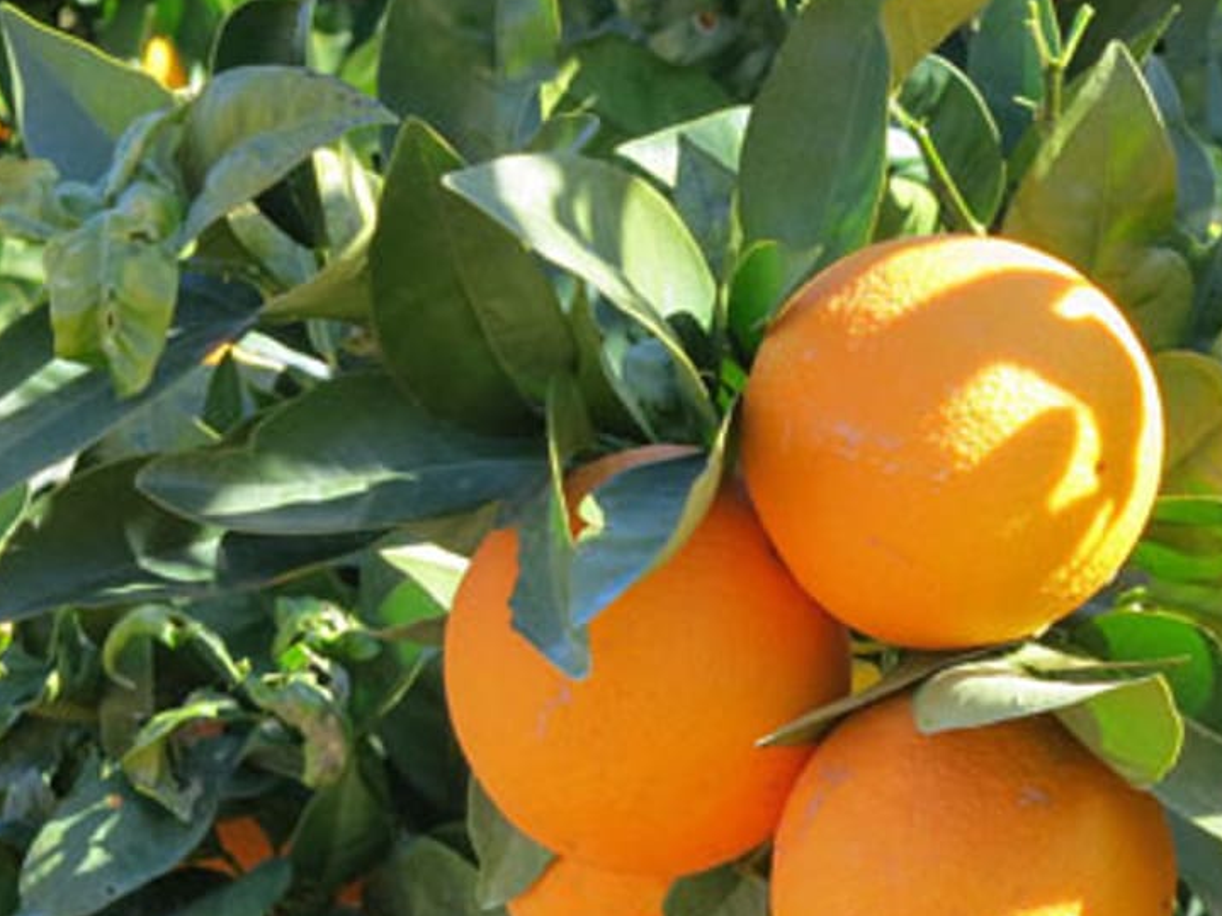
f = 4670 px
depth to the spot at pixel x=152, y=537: 950mm
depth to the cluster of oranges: 869mm
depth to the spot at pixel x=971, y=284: 849mm
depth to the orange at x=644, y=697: 859mm
